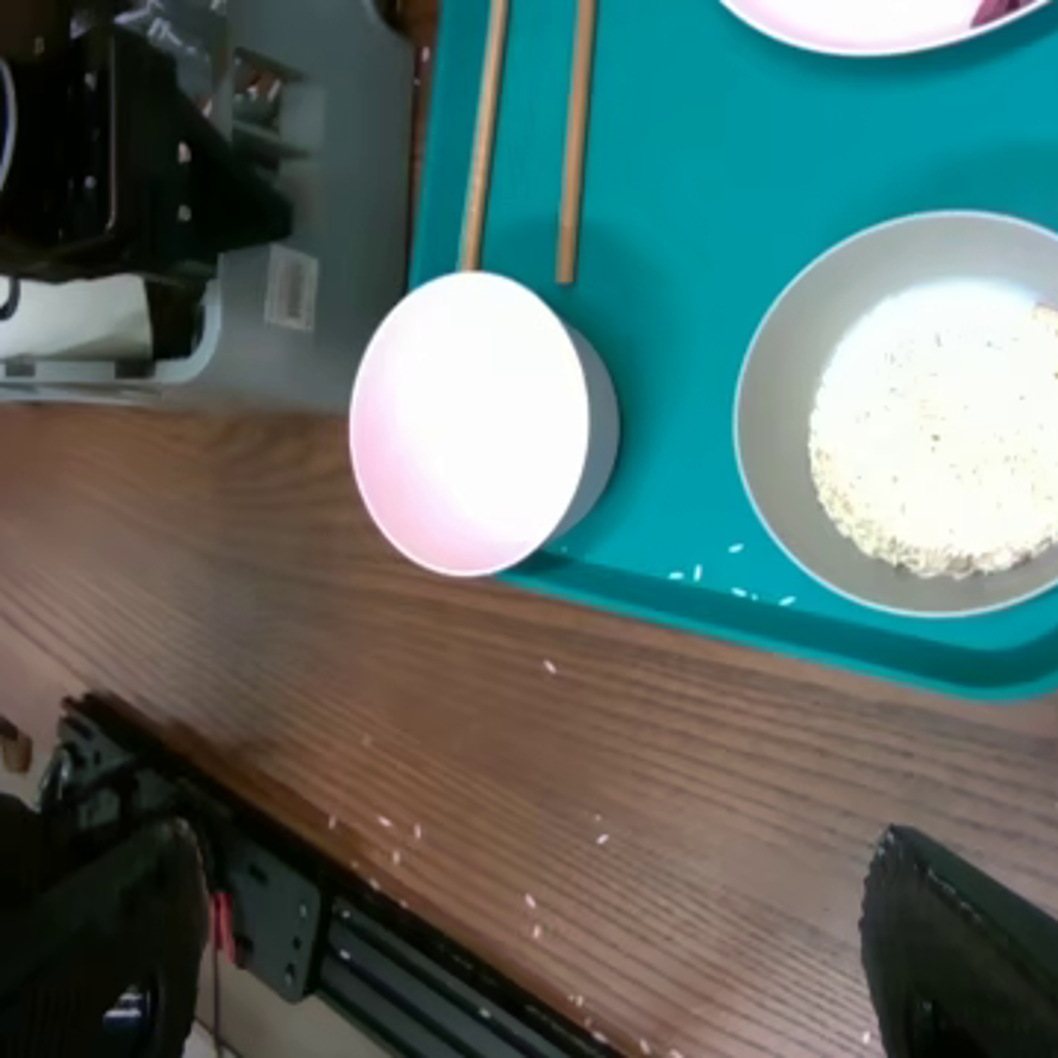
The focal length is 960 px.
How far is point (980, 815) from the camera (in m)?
0.317
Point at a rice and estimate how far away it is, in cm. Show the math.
Position in the image: (965, 412)
Edge pixels: (897, 561), (1028, 299)
Size in pixels = sqrt((1028 - 897)**2 + (561 - 299)**2) = 293 px
Actual size ~ 9.2 cm
Depth = focal length * actual size / size in pixels = 960 * 9.2 / 293 = 30.1 cm
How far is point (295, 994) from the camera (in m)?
0.475
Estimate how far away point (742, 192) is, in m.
0.359
